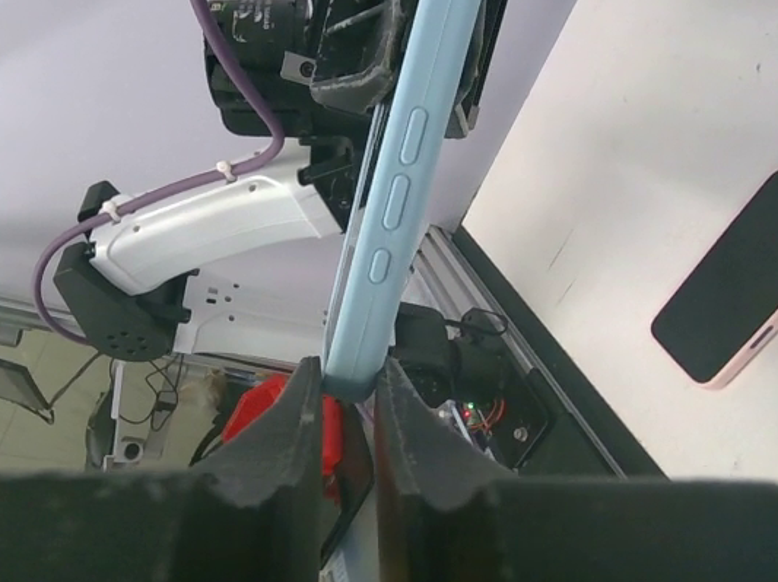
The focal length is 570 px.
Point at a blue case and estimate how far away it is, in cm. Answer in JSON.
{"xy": [375, 269], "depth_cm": 12.1}
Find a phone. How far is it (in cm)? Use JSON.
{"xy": [755, 277], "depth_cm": 37.0}
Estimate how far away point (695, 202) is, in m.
0.44
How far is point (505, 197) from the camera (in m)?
0.69
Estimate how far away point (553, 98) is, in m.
0.65
